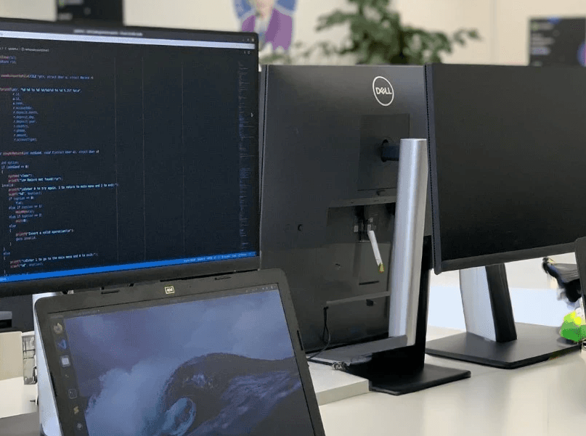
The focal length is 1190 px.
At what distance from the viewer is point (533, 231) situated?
1941 millimetres

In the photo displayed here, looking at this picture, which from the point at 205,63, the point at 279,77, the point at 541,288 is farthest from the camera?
the point at 541,288

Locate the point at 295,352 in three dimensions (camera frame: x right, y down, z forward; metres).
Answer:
(0.00, 0.16, 1.40)

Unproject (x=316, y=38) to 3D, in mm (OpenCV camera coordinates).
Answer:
(147, -1128, 7497)

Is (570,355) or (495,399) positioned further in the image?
(570,355)

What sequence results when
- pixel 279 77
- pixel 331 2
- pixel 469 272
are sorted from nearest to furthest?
pixel 279 77 → pixel 469 272 → pixel 331 2

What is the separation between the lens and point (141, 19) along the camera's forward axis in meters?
8.37

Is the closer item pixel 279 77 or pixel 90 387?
pixel 90 387

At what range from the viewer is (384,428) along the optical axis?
1595mm

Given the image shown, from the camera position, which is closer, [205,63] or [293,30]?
[205,63]

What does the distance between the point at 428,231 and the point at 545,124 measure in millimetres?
287

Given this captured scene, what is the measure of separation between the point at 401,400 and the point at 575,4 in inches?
331

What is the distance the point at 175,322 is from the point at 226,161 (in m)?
0.32

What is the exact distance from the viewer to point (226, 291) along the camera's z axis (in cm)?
137

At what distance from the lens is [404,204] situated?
6.05ft

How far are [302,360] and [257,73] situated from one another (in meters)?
0.40

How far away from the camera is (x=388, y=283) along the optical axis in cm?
204

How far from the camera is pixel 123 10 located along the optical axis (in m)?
8.57

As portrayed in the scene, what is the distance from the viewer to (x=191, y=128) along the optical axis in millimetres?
1516

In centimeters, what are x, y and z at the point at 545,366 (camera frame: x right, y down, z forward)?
(42, 25, 198)

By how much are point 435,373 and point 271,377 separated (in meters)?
0.59

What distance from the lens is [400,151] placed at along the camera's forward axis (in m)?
1.85

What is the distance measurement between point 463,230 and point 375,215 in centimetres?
21
